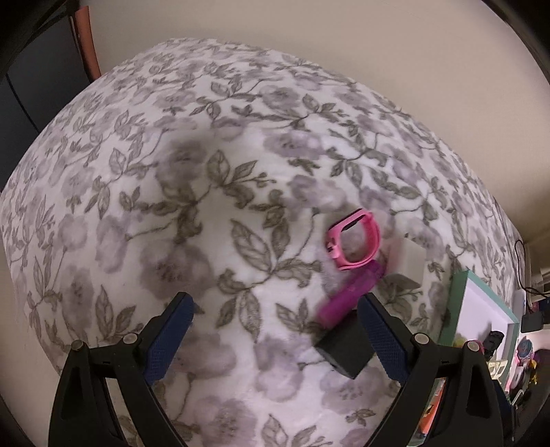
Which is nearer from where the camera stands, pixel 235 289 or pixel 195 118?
pixel 235 289

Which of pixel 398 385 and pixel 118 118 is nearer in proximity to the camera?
pixel 398 385

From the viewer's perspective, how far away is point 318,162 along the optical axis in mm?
236

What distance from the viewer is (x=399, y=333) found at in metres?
0.071

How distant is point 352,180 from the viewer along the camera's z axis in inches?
9.17

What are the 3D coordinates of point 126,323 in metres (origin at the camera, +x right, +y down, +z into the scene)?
(-0.138, 0.081, 0.150)

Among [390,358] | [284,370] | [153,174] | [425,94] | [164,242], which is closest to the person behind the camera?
[390,358]

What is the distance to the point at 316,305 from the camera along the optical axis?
18.1 cm

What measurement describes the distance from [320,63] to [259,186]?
1.224 ft

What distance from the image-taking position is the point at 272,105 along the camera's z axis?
0.871ft

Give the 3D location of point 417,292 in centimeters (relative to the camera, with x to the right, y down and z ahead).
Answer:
(16.5, 6.4, 19.7)

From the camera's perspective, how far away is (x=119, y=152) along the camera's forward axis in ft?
0.688

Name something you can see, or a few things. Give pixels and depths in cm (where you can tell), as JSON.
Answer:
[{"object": "floral cloth", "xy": [206, 206], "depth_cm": 19.9}, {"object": "black block", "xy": [344, 344], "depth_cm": 14.5}, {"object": "pink watch band", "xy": [354, 241]}, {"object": "purple stick", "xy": [347, 296], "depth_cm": 17.7}, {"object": "white box", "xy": [413, 254], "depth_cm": 18.3}]

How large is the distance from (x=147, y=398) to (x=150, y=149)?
263mm

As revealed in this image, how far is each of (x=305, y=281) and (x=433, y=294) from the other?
171mm

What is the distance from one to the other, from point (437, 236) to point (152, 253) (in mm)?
341

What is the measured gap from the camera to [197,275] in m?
0.176

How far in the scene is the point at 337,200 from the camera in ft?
0.724
